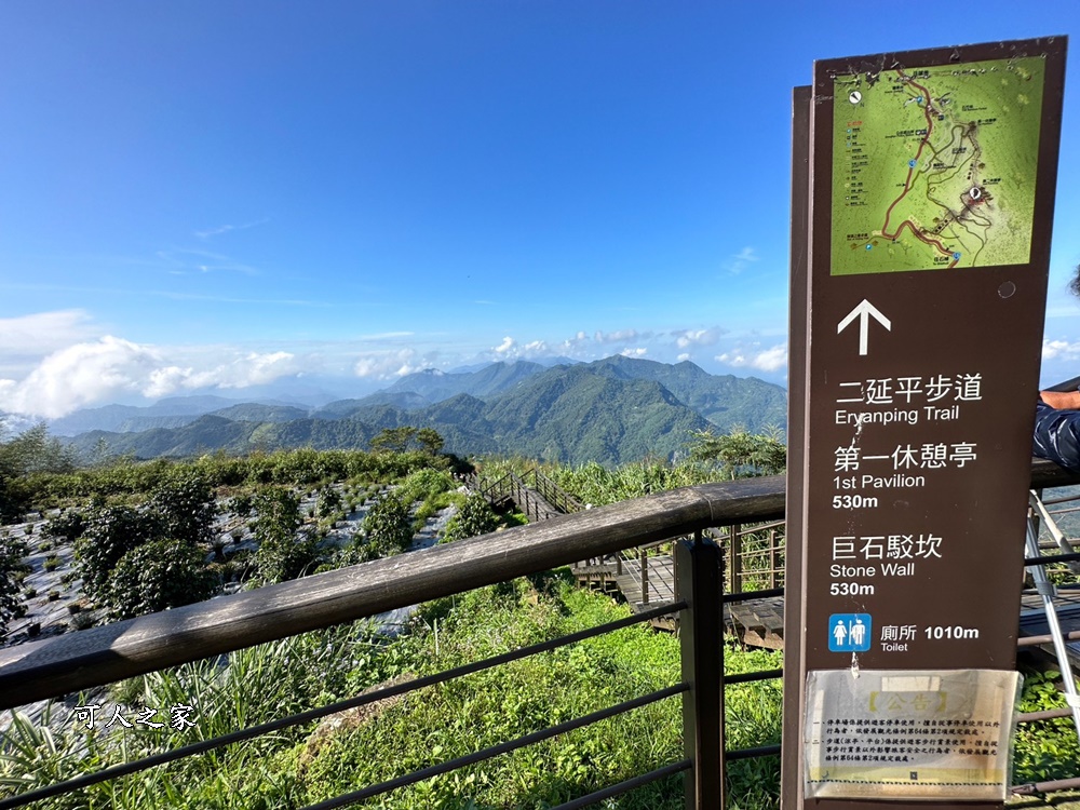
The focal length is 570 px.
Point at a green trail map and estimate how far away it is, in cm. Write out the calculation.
Pixel: (934, 165)
Edge pixels: (831, 269), (1042, 62)
Span in the image = sqrt((1042 - 831)^2 + (269 - 62)^2) = 296 px
Physical span: about 40.4 cm
Distance from the camera = focal length * physical span / span in the image = 570 * 40.4 / 296 = 77.8 cm
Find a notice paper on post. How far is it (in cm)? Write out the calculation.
Pixel: (909, 734)
Edge pixels: (804, 737), (1011, 730)
Span in the image = sqrt((1011 - 804)^2 + (737 - 730)^2) = 207 px
Physical span: about 30.1 cm
Distance from the camera = focal length * physical span / span in the image = 570 * 30.1 / 207 = 82.9 cm
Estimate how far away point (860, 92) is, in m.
0.785
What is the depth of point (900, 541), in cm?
81.9
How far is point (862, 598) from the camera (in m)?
0.826
